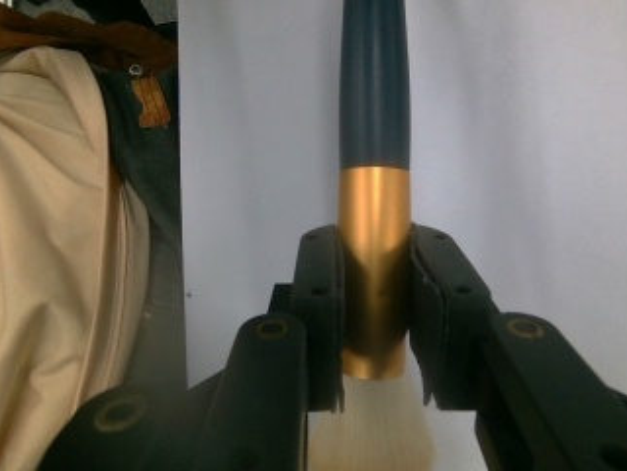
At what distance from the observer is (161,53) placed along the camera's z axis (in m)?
0.379

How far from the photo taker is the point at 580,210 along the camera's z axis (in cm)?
14.7

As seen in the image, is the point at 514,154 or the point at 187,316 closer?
the point at 514,154

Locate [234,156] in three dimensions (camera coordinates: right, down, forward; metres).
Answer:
(-0.033, -0.034, 0.183)

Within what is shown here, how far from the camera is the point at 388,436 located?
5.95 inches

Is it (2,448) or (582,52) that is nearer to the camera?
(582,52)

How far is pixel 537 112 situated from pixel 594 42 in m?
0.033

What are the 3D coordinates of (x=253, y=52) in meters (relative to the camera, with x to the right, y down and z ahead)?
(-0.026, -0.080, 0.187)

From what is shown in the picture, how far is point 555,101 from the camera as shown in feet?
0.502

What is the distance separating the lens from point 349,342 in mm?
83

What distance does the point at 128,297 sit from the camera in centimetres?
25.4

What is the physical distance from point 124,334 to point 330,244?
208 millimetres

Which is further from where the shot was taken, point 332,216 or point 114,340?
point 114,340

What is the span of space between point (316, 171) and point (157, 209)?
13.0cm

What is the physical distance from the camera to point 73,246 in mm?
243

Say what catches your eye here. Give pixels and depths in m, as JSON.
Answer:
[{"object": "gold ferrule", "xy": [373, 244], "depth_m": 0.080}]

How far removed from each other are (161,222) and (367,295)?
20.8cm

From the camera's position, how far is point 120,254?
0.257 metres
